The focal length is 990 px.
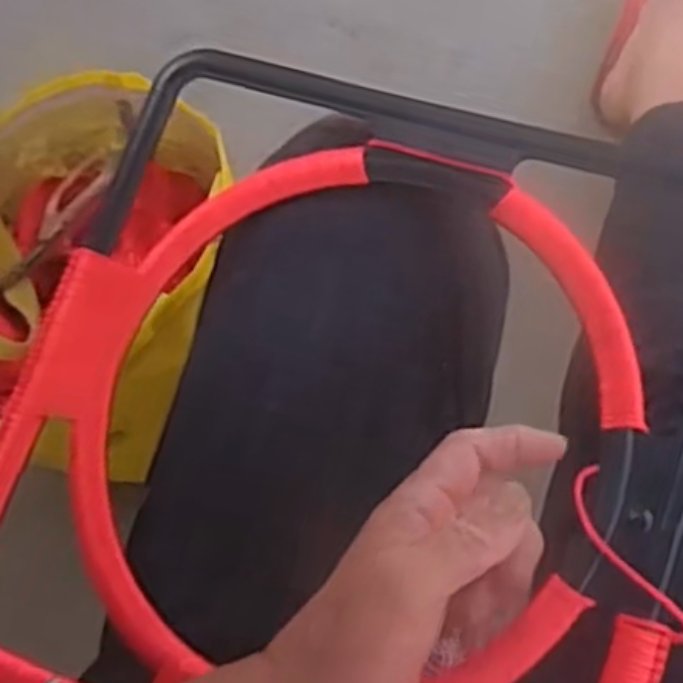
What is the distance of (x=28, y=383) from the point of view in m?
0.524

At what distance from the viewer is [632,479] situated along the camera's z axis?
40.7 cm

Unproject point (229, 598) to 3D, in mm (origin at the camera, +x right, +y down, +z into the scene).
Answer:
(-49, 118, 464)

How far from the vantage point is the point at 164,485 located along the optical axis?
1.640ft

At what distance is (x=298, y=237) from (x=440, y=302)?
0.250ft

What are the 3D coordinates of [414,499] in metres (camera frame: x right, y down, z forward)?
(0.031, 0.065, 0.403)

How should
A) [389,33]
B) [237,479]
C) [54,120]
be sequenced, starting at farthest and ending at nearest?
1. [389,33]
2. [54,120]
3. [237,479]

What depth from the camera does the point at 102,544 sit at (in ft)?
1.575

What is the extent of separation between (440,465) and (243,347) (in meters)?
0.120

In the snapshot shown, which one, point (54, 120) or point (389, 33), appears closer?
point (54, 120)

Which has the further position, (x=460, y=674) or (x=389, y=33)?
(x=389, y=33)

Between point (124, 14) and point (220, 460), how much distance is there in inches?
30.30

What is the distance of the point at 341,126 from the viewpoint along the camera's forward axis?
1.686 ft

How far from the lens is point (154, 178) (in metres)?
0.820

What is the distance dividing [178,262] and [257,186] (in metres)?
0.055

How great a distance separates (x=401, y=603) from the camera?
362mm

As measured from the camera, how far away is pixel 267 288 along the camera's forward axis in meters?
0.485

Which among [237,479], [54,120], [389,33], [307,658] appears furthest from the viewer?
[389,33]

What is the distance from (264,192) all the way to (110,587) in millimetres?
198

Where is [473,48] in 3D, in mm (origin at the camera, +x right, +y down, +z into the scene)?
(139, -306, 1026)

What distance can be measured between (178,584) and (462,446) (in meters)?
0.155

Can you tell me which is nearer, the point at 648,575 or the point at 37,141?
the point at 648,575

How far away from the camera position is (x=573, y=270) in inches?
17.21
